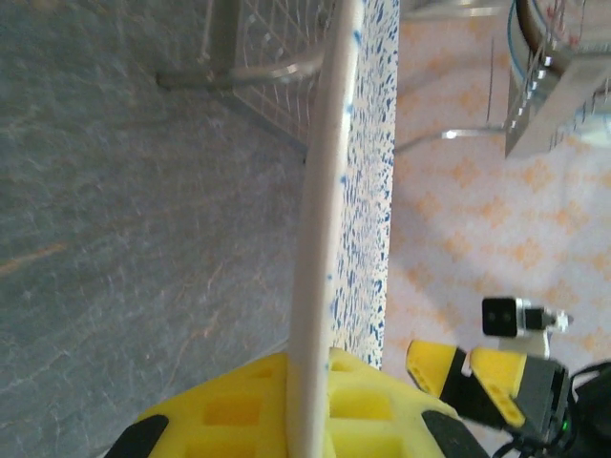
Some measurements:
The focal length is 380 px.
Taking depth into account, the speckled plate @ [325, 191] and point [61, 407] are 32.9 centimetres apart.
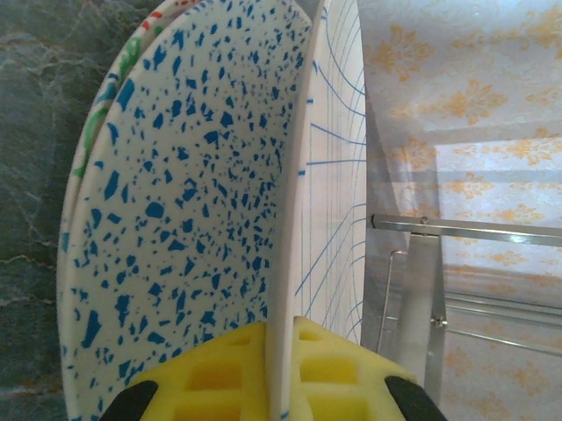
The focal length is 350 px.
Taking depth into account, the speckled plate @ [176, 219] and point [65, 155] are 3.9 centimetres apart.
